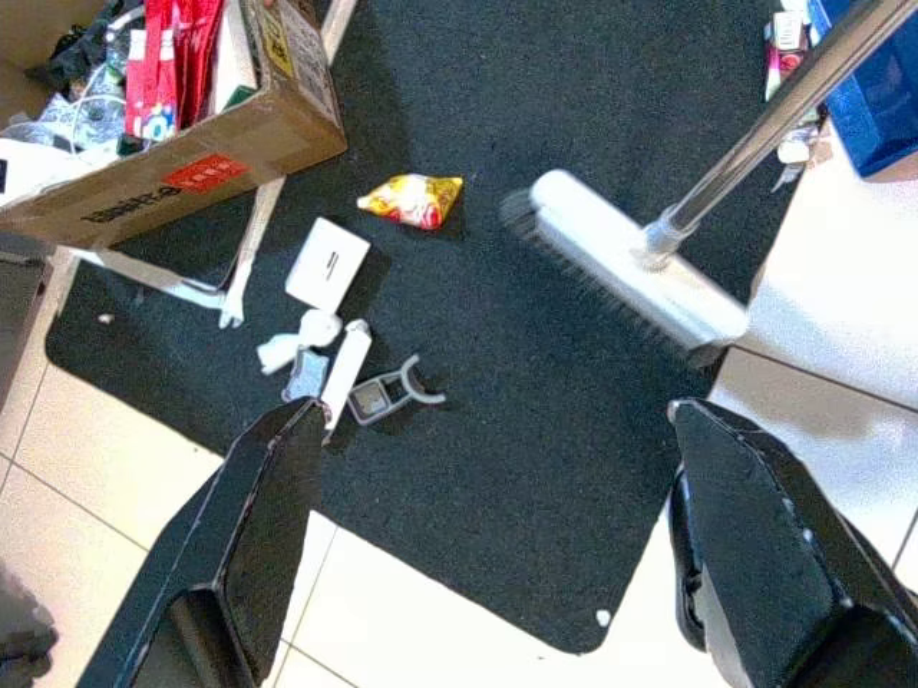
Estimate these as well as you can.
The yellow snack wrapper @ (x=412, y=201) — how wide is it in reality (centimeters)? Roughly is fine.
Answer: 6 centimeters
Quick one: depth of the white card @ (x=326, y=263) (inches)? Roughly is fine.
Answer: 28 inches
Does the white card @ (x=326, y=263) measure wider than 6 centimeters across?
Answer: yes
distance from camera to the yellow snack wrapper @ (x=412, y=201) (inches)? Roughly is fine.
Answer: 28 inches
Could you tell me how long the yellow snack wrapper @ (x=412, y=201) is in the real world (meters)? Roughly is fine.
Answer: 0.12 meters
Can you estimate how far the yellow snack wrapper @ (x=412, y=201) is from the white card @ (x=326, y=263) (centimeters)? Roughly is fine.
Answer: 13 centimeters
